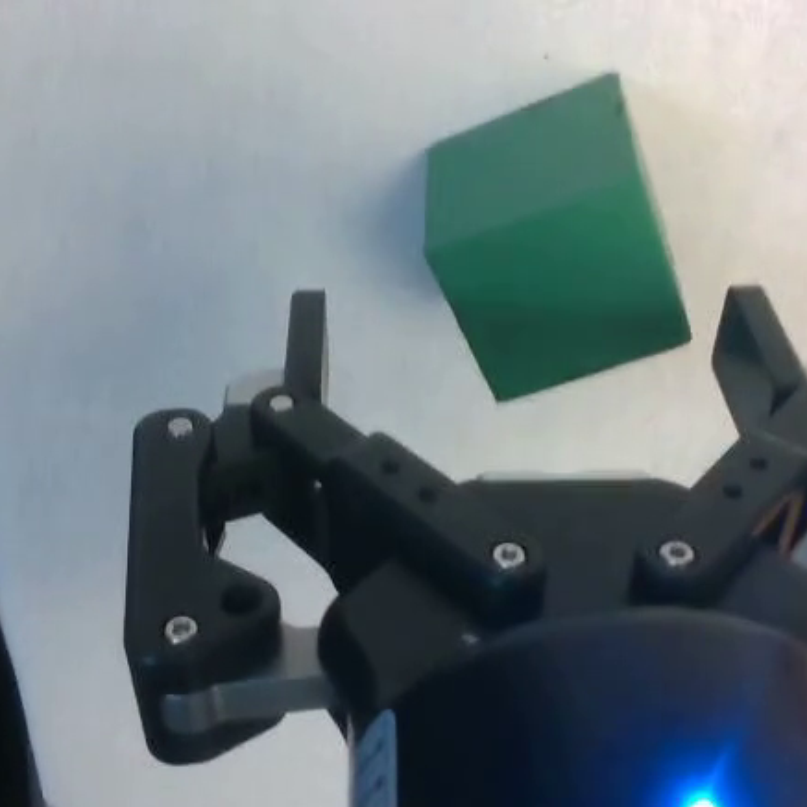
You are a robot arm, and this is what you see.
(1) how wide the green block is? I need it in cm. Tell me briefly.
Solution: roughly 4.9 centimetres
